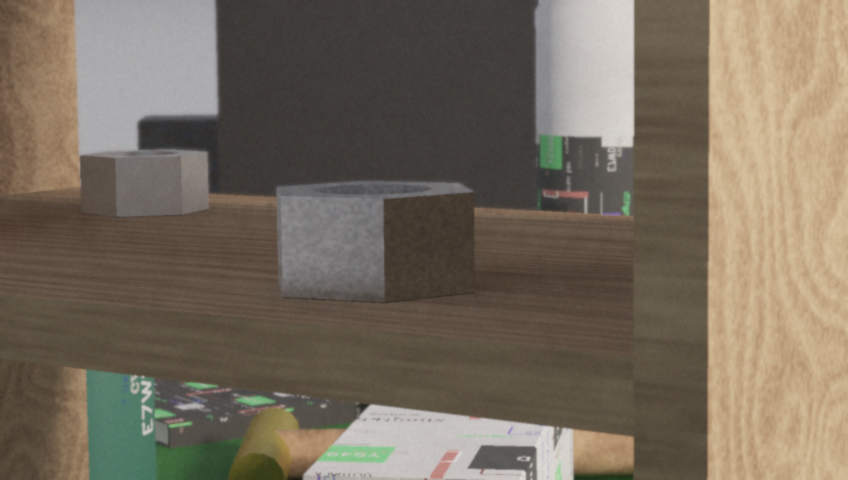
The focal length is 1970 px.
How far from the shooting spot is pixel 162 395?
1138 mm

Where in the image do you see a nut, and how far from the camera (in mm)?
(144, 183), 560 mm

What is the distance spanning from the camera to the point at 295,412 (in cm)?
110.2

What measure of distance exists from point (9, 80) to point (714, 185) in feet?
1.234

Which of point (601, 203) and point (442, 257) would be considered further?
point (601, 203)

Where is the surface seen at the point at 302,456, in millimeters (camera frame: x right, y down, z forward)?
(-60, 106, 968)

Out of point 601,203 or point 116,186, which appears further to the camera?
point 601,203

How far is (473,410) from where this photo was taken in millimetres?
339

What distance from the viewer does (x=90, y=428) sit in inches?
34.50

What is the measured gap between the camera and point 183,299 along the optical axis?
39.2 centimetres

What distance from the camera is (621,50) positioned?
3.952 feet

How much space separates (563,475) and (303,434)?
0.189 meters

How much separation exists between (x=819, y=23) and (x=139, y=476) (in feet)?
1.988

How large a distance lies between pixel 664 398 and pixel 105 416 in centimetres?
59.2

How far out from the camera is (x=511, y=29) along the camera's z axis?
3.347 meters

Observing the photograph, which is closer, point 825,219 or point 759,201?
point 759,201

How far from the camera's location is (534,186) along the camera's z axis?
3379mm

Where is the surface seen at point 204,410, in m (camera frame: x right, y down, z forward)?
(-0.121, 0.094, 1.093)
